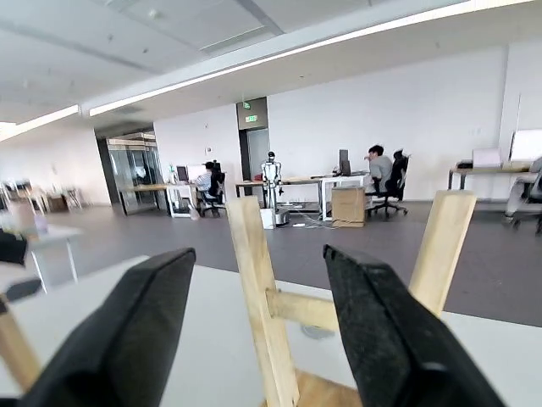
<question>Could you estimate how far the standing legs located at 253,288 is from the camera, in inches? Return JSON.</question>
<answer>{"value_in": 7.8}</answer>
<question>Checking: how far is the standing legs located at 253,288 from pixel 410,307, in inches? Return JSON.</question>
<answer>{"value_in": 5.8}</answer>
<question>I need to know if pixel 361,281 is closer than 2 inches to the camera. Return JSON.</question>
<answer>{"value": false}</answer>
<question>Tell me the distance from the viewpoint to pixel 329,264. Measure in inches. Return JSON.</question>
<answer>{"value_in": 3.8}</answer>
<question>Please identify which of pixel 353,358 and pixel 258,235 is nearest the camera. Return JSON.</question>
<answer>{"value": "pixel 353,358"}</answer>
